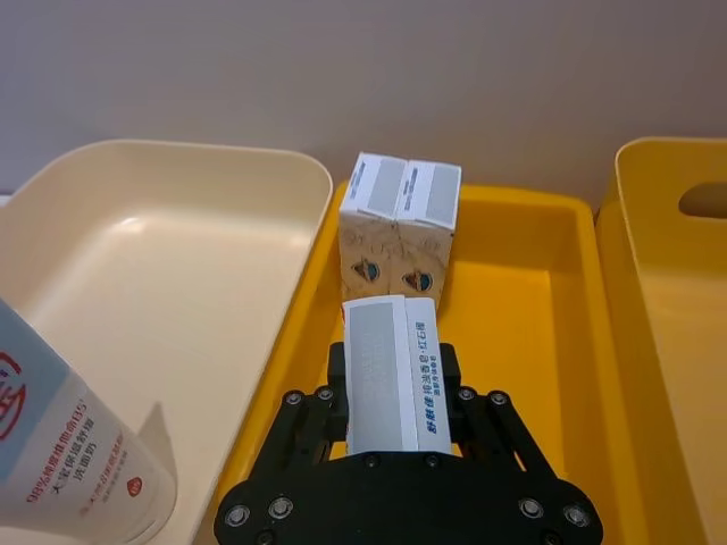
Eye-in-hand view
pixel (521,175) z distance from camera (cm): 33
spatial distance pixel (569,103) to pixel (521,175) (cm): 6
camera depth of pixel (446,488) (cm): 11
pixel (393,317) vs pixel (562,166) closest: pixel (393,317)
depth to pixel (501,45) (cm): 26
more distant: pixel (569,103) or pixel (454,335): pixel (454,335)
